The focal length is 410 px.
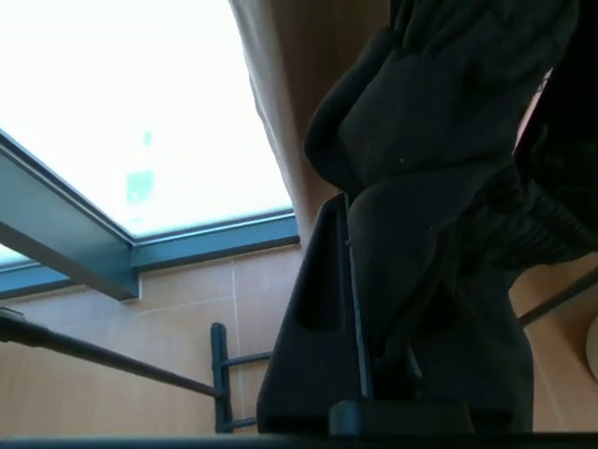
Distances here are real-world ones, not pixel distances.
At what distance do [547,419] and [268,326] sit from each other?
823 mm

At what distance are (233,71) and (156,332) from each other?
34.28 inches

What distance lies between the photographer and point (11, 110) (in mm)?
843

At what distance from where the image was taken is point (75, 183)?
108.4cm

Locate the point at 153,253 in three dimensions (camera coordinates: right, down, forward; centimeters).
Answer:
(-47.3, 9.5, 137.8)

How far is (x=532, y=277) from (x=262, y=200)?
879mm

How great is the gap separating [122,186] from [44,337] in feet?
2.304

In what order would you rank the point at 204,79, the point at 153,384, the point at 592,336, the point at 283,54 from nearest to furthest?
the point at 283,54
the point at 204,79
the point at 592,336
the point at 153,384

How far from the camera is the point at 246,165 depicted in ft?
3.683

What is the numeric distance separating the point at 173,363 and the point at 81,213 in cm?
50.4

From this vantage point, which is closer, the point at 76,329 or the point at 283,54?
the point at 283,54

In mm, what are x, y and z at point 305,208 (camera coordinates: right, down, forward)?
(14, -30, 771)

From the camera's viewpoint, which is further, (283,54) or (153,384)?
(153,384)

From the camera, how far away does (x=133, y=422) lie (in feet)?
3.930

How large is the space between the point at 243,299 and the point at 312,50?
964 millimetres

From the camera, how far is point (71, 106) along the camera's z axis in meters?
0.848

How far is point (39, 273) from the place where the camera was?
4.573 feet

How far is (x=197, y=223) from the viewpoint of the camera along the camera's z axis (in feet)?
4.501

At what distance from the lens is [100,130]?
0.923 meters

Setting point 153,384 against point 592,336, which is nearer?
point 592,336

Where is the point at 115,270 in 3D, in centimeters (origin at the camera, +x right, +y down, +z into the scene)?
(-54.4, 13.5, 125.9)

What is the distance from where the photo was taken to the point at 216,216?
1.347 m

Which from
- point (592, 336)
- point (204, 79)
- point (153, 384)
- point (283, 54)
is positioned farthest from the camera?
point (153, 384)
